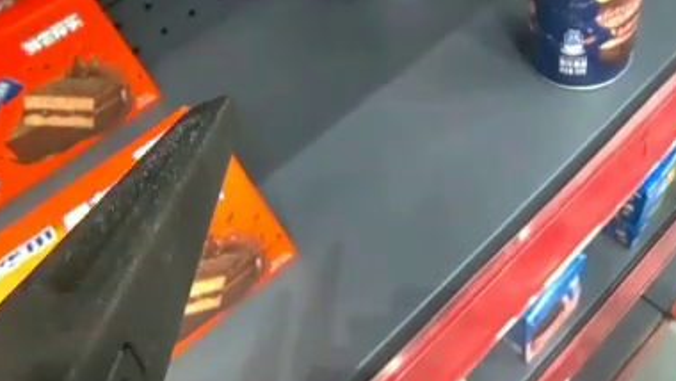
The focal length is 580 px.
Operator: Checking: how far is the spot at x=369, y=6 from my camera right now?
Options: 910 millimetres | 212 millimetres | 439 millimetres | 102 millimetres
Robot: 439 millimetres
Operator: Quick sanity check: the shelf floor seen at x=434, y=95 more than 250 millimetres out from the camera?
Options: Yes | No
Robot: Yes
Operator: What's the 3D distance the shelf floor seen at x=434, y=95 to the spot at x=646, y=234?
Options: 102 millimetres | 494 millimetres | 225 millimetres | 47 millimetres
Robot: 494 millimetres
